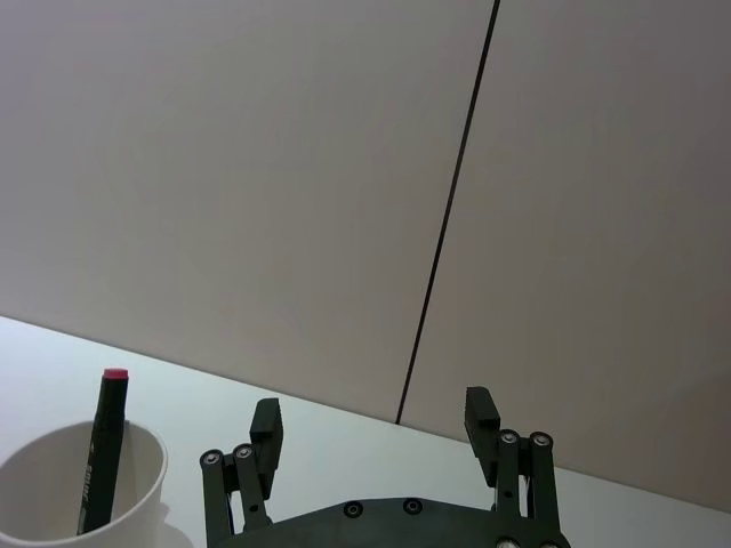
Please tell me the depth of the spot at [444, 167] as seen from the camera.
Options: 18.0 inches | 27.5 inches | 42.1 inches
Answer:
18.0 inches
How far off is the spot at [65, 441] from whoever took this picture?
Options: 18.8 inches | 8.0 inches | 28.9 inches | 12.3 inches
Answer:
12.3 inches
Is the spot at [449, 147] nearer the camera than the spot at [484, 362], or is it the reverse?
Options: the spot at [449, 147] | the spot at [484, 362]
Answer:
the spot at [449, 147]
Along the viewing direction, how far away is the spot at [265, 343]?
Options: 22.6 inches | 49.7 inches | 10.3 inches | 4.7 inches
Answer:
22.6 inches
